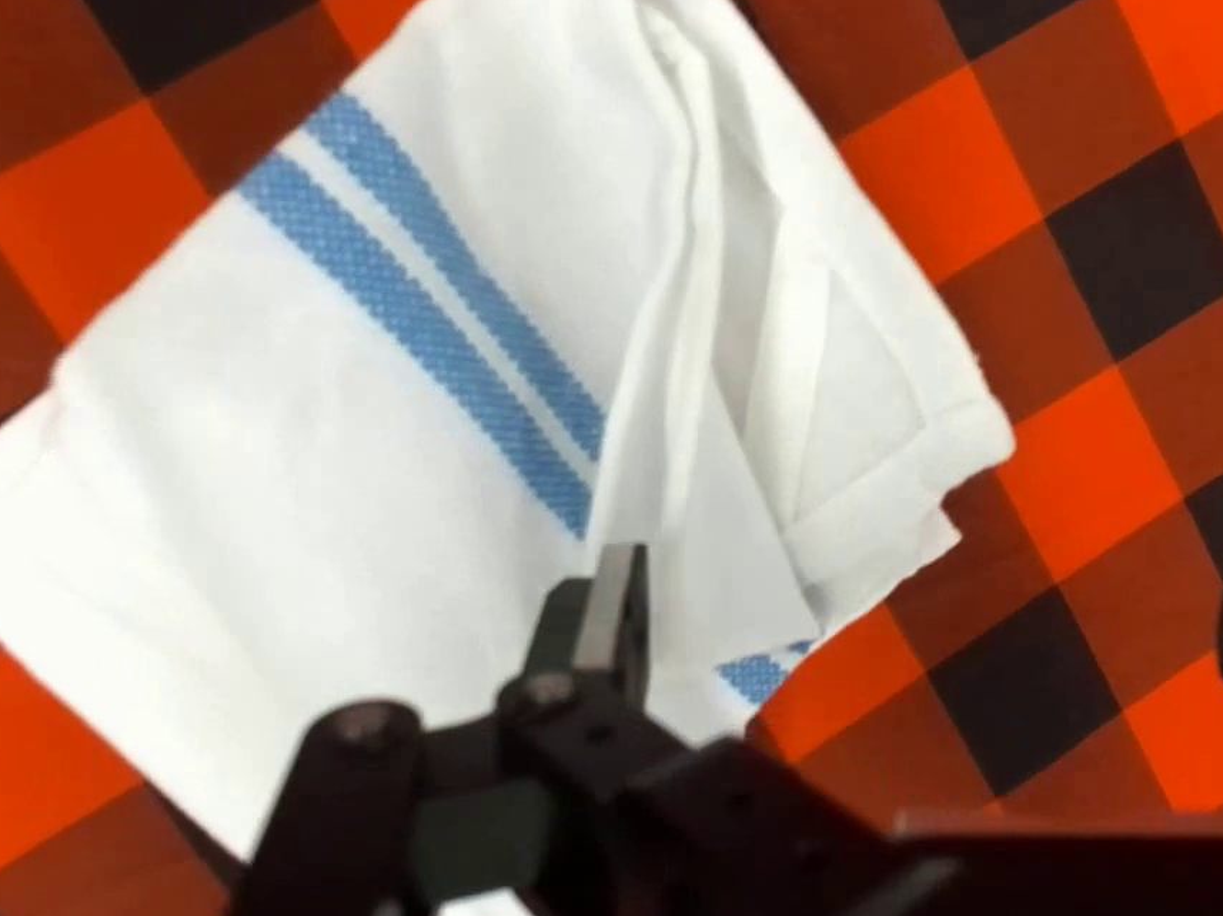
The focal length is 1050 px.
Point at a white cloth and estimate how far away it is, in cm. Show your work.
Location: (544, 326)
Opposite edges: (160, 786), (825, 138)
Span in the image = √((825 − 160)² + (786 − 138)²) = 929 px
Physical span ≈ 17.9 cm
Distance from the camera = focal length × physical span / span in the image = 1050 × 17.9 / 929 = 20.2 cm
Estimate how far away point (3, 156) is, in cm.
20.5
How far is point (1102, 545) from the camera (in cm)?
26.2
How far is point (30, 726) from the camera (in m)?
0.22
